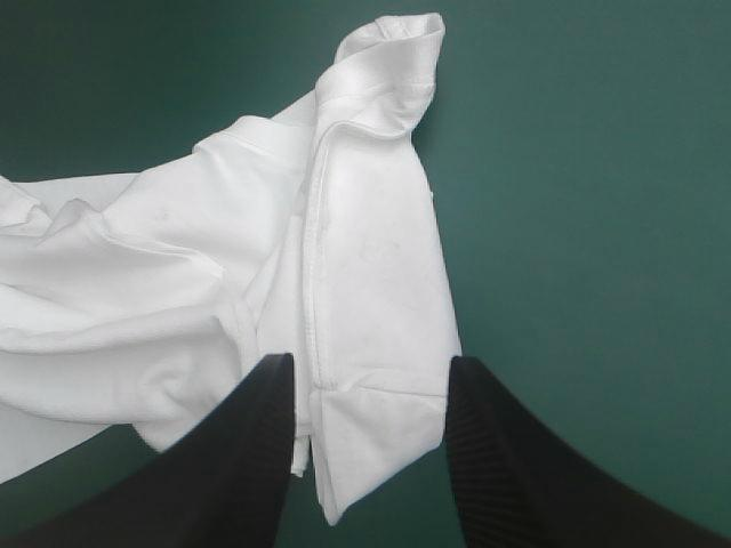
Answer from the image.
Tell me the distance between the T-shirt at (366, 262) and point (407, 522). (in mm)
138
Depth check: which is nearer the camera, point (454, 143) or point (118, 515)?
point (118, 515)
Need depth of point (728, 417) from the camera. (in mm)
280
Camera-to-T-shirt at (366, 262) range, in mm?
265
Need the camera-distance difference: point (362, 516) minus point (599, 485). (in mm)
218
i need the depth for point (513, 64)
(in mm)
303
